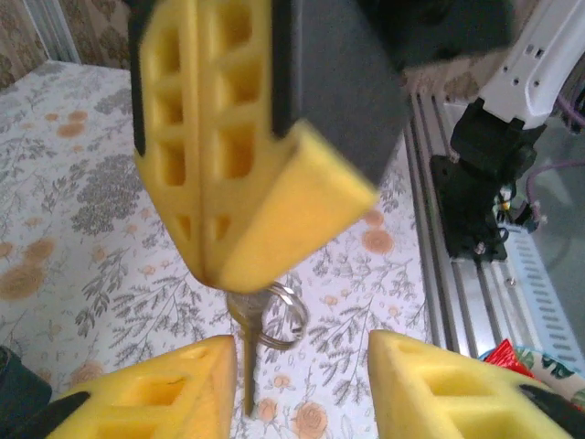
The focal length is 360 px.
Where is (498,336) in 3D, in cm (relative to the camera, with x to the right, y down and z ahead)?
(21.2, 12.1, 36.9)

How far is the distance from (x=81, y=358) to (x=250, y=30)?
0.358 metres

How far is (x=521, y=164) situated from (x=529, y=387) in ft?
1.298

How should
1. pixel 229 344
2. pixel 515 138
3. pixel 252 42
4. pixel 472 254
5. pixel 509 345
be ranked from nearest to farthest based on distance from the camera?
pixel 252 42 → pixel 229 344 → pixel 509 345 → pixel 515 138 → pixel 472 254

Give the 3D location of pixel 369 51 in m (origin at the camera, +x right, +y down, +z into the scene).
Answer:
(0.016, -0.036, 0.076)

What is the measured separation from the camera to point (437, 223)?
1.547 feet

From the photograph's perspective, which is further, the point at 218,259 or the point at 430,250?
the point at 430,250

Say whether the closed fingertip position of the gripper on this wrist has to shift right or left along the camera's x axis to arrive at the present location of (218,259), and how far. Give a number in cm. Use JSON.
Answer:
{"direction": "left", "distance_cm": 1.7}

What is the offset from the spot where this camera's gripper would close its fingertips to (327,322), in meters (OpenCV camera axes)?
(0.031, 0.071, 0.272)

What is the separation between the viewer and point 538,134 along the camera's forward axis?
0.384 metres

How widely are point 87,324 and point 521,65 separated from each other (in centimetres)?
49.8

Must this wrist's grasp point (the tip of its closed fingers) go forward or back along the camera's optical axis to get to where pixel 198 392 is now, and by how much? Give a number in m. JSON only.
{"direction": "back", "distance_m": 0.031}

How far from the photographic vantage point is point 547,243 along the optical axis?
46.3 centimetres

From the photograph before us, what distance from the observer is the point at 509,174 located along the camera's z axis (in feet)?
1.311

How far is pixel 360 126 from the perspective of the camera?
75 millimetres

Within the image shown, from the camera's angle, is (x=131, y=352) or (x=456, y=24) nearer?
(x=456, y=24)

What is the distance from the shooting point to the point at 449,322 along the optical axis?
376 millimetres

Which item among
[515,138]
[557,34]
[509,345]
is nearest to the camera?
[509,345]

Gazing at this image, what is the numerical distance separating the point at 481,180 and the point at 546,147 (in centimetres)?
29.1

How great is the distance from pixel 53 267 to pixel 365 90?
42.6cm

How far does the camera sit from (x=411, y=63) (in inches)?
4.07

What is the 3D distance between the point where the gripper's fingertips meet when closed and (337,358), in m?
0.269

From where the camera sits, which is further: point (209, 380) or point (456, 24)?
point (456, 24)

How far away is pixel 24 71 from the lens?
26.48 inches

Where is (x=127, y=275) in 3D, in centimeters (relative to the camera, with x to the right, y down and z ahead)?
(-18.3, 6.1, 38.6)

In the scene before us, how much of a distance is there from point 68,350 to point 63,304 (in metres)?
0.053

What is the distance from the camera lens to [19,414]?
0.850 ft
